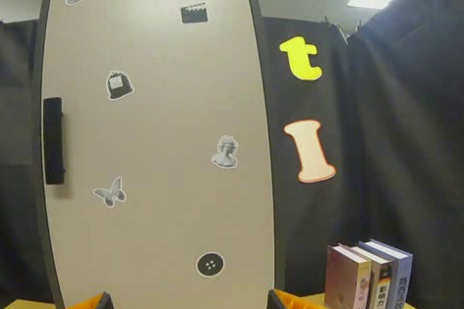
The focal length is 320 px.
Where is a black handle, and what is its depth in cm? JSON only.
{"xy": [54, 140], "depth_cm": 41.7}
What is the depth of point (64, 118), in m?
0.437
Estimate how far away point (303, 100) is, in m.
1.240
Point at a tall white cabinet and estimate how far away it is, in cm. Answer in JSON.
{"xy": [157, 149], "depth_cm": 43.1}
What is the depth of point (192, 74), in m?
0.442
